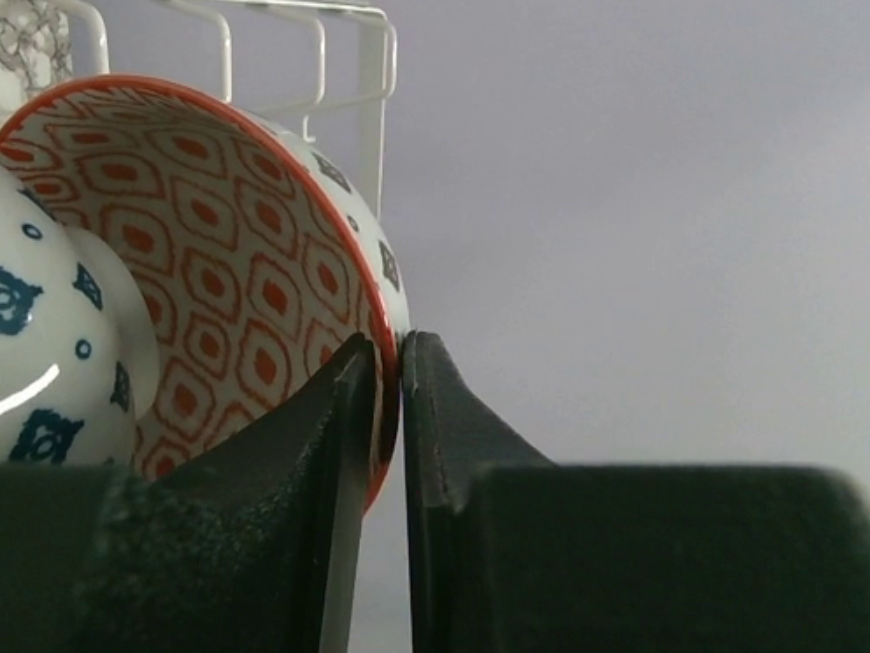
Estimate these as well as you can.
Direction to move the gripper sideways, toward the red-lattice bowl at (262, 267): left.
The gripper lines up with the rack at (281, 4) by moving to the left.
